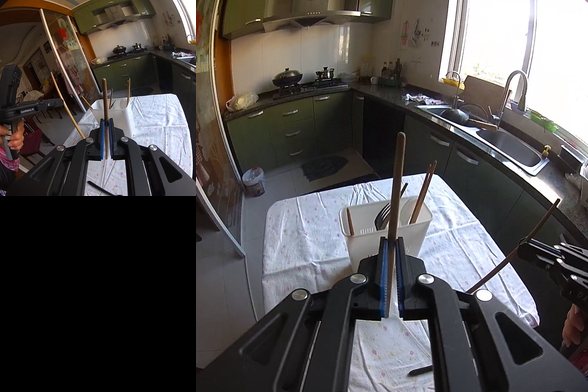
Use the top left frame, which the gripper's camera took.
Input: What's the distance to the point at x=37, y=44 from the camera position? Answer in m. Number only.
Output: 2.42
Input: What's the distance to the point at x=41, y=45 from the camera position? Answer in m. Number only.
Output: 2.45
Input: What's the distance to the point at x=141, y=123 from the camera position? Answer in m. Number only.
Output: 0.37
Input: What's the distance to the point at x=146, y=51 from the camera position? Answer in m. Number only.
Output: 1.54
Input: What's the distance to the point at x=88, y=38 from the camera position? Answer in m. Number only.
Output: 2.09
